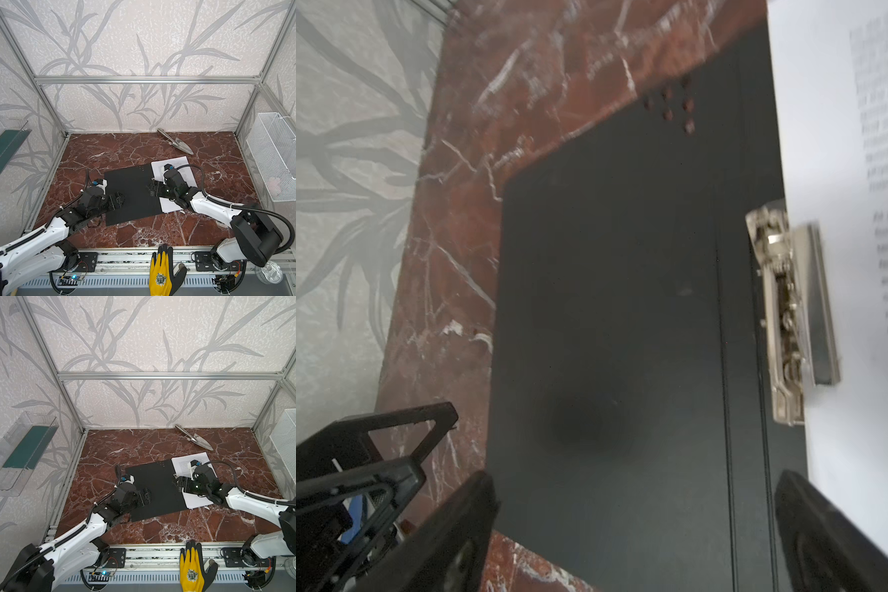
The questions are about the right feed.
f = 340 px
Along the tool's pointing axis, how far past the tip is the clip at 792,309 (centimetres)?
That'd be 8.2 centimetres.
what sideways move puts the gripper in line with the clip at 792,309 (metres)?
0.081 metres right, roughly.
